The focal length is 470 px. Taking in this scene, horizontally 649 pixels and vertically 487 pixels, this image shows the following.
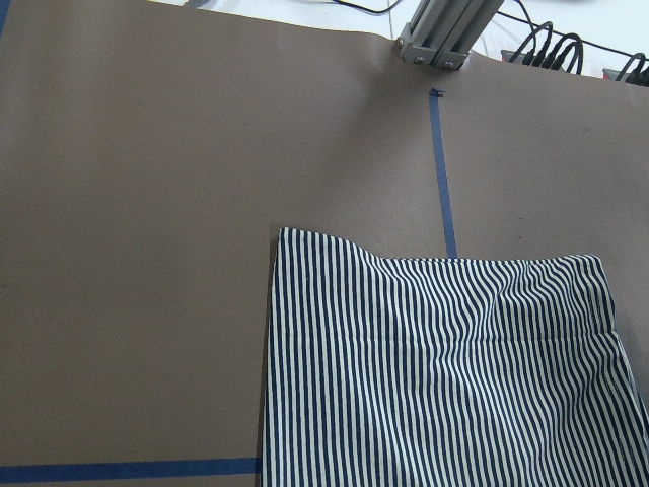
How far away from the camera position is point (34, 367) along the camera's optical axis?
12.38 inches

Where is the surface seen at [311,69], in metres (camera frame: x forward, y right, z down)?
(0.458, -0.013, -0.171)

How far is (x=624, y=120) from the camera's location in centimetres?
54.0

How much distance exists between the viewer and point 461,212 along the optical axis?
44.0cm

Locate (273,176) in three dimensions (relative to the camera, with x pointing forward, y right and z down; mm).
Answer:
(408, -45, -61)

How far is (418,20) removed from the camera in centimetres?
45.8

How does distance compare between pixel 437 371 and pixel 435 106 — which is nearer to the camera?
pixel 437 371

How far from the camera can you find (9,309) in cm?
32.3

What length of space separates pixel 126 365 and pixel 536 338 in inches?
12.99

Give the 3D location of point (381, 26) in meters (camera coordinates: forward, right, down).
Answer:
(0.644, 0.078, -0.300)

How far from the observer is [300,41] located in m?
0.47

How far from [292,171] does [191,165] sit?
0.09m

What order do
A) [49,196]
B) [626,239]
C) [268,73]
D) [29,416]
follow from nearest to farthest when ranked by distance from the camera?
[29,416]
[49,196]
[268,73]
[626,239]

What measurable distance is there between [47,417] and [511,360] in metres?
0.35

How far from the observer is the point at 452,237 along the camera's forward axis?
0.43m

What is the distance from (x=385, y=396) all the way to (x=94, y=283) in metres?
0.23

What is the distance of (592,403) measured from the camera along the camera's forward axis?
0.39 m

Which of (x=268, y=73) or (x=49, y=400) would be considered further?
(x=268, y=73)

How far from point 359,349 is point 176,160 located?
214mm

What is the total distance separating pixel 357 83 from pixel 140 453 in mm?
368

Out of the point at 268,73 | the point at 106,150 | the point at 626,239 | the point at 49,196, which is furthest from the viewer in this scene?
the point at 626,239

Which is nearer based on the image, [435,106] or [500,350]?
[500,350]

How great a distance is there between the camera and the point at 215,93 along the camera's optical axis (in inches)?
16.64
